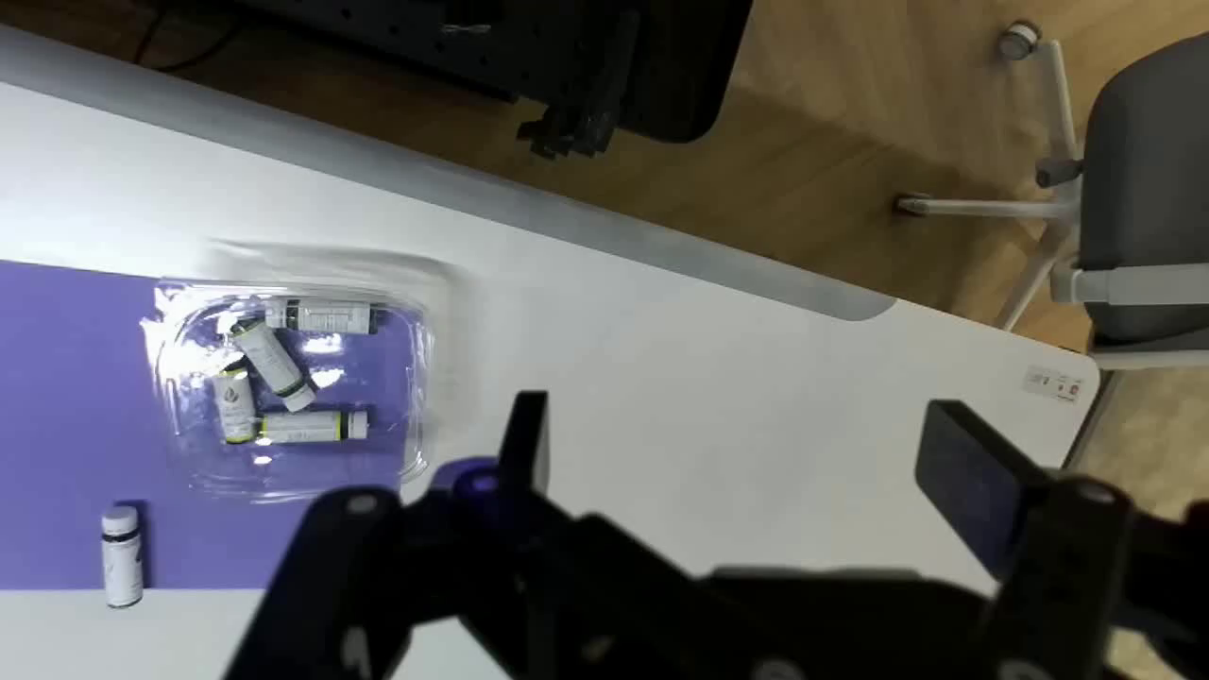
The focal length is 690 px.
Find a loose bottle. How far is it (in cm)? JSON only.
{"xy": [124, 561], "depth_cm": 53.8}
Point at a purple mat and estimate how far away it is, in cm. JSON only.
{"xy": [76, 425], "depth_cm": 51.5}
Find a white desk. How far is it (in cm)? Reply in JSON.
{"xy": [661, 377], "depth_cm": 65.2}
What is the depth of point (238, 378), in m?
0.53
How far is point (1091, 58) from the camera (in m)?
1.69
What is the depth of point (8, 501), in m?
0.52
